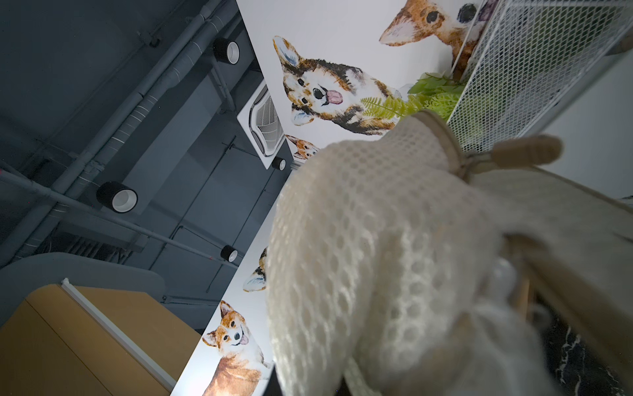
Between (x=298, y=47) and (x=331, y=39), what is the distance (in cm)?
9.8

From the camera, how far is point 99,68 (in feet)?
6.43

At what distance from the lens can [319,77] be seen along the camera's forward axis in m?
0.59

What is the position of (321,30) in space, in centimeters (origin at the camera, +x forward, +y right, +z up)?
(48.6, 3.2, 34.8)

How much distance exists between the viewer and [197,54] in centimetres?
186.5

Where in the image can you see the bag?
(376, 256)

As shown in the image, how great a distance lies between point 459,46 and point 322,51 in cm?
28.0

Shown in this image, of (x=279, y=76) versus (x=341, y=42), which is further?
(x=279, y=76)

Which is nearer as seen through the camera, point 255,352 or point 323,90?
point 323,90

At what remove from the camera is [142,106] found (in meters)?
1.63

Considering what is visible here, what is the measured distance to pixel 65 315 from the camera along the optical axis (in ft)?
3.66

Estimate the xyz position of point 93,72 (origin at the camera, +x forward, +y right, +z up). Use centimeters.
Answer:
(194.3, -187.7, 105.3)

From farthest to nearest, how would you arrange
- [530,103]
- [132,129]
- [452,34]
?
1. [132,129]
2. [452,34]
3. [530,103]

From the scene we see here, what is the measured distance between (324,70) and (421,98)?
0.939 ft

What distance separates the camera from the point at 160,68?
167.8cm

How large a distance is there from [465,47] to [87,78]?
2766mm

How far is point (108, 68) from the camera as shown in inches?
79.52

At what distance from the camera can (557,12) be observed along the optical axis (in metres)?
0.23
